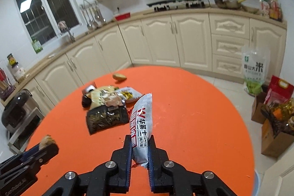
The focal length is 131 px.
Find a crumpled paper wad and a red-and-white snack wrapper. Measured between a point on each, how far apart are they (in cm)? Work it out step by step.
Crumpled paper wad: pixel (113, 100), depth ~ 26.8 cm
Red-and-white snack wrapper: pixel (142, 131), depth ~ 11.6 cm
Gap in the image plane ~ 6.5 cm
Depth gap = 26.8 - 11.6 = 15.2 cm
Total distance = sqrt(gap in the image plane**2 + depth gap**2) = sqrt(6.5**2 + 15.2**2) = 16.5 cm
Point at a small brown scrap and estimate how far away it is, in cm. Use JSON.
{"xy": [119, 76], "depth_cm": 38.3}
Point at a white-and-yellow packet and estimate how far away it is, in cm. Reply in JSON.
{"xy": [128, 94], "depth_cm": 29.5}
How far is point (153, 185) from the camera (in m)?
0.07
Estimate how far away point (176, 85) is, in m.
0.30
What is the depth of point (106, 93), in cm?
30.1
